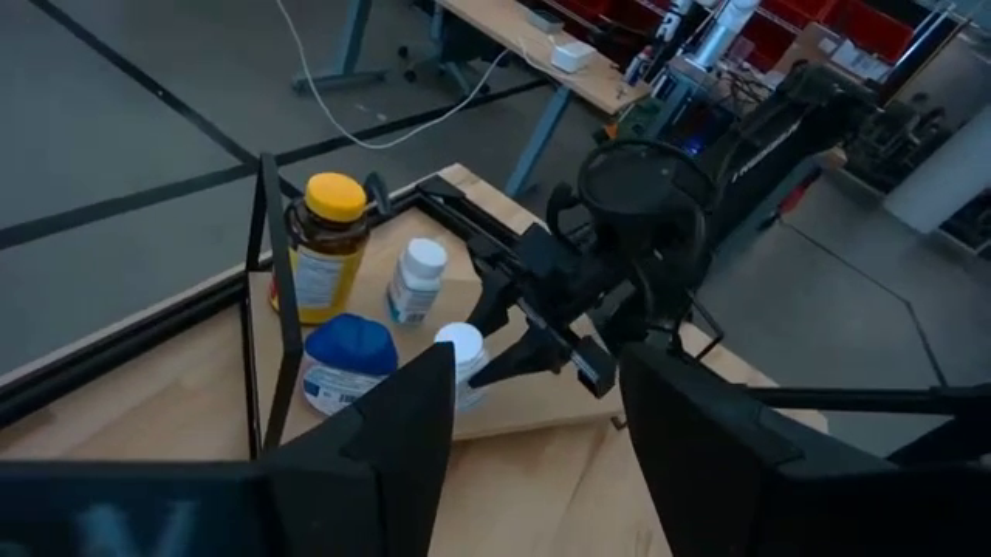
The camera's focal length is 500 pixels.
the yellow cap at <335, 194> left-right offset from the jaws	144 mm to the left.
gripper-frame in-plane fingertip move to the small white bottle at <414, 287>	92 mm to the left and 111 mm down.
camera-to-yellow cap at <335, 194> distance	407 mm.
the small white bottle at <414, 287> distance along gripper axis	351 mm.
